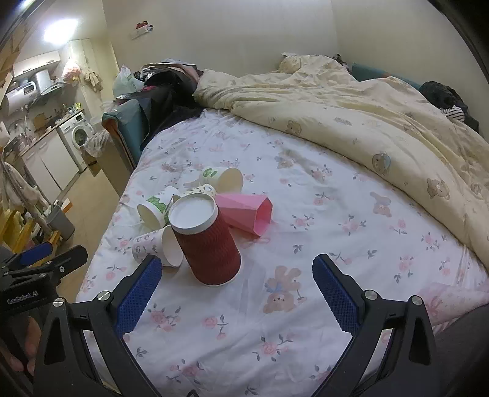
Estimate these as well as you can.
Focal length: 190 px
**How wide should I open the fingers to get around the red ribbed paper cup?**
6.4 cm

**From this vantage point, how far off is the red ribbed paper cup?**
20.0 cm

